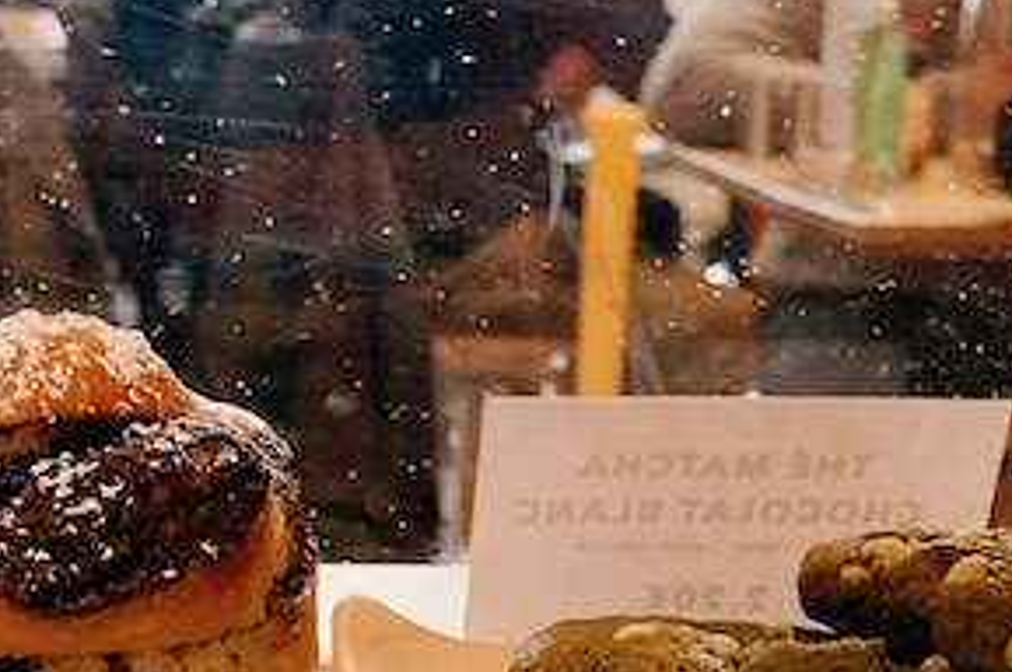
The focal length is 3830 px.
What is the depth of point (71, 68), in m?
0.627
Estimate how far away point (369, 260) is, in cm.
64.9
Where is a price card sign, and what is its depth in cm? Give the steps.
Position in the image: (702, 498)
Edge pixels: (470, 547), (1003, 449)
Span in the image = √((1003 − 470)² + (547 − 449)²) = 542 px
Real span ≈ 9.0 cm
Depth = focal length × real span ÷ span in the image = 3830 × 9.0 ÷ 542 = 63.6 cm
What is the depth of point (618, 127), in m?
0.656
